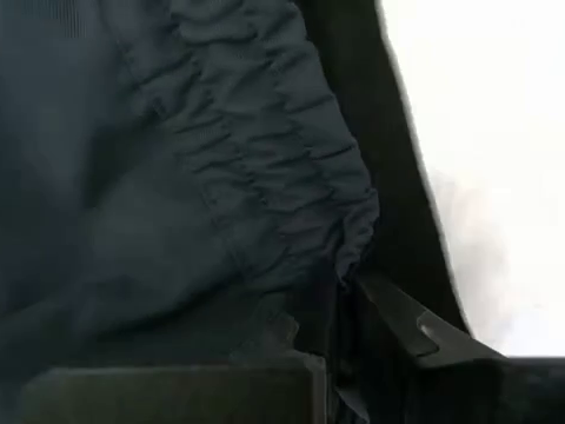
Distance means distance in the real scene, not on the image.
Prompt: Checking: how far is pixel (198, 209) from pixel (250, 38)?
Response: roughly 52 mm

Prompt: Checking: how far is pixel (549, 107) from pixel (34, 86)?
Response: roughly 156 mm

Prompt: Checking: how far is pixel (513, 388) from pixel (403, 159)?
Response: roughly 87 mm

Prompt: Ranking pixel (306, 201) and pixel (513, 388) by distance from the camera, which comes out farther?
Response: pixel (306, 201)

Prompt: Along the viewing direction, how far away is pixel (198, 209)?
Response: roughly 115 mm

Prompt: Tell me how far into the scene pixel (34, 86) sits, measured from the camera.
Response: roughly 117 mm

